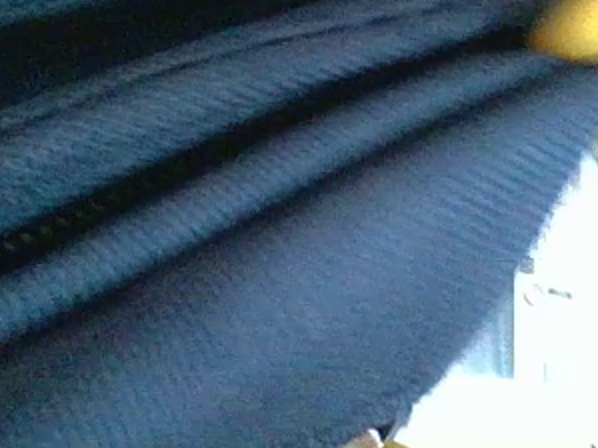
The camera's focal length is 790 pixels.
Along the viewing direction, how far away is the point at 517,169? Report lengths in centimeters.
6.8
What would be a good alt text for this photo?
A blurry close-up of dark blue ribbed fabric filling most of the frame, with a bright white area at the lower right.
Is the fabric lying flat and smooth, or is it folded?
The fabric is gathered into several long folds.
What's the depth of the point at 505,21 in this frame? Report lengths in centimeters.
8.0
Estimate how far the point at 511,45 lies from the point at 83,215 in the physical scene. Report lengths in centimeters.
4.6
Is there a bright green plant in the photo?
No, there is no bright green plant in view.
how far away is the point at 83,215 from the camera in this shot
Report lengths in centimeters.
6.4
